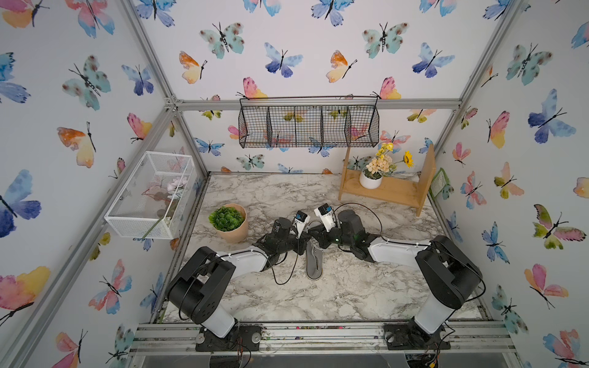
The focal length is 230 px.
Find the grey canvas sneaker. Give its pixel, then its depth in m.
(314, 256), 0.892 m
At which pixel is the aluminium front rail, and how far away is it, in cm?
(145, 339), 76.3 cm
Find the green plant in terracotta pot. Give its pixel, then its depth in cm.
(230, 220), 90.5 cm
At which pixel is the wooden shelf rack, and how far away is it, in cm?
(412, 190), 106.5 cm
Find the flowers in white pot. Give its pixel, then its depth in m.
(382, 165), 0.924 m
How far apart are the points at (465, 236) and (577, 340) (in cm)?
47.0
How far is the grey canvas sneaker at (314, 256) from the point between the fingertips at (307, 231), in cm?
10.2
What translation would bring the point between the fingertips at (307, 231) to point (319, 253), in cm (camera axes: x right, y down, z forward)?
4.7, 8.8, 2.0
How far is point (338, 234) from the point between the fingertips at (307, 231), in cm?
14.6
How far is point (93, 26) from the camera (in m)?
0.631
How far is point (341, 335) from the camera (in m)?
0.769
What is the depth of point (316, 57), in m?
0.853
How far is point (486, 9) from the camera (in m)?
0.734
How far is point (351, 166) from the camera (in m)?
1.211
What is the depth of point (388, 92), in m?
0.945
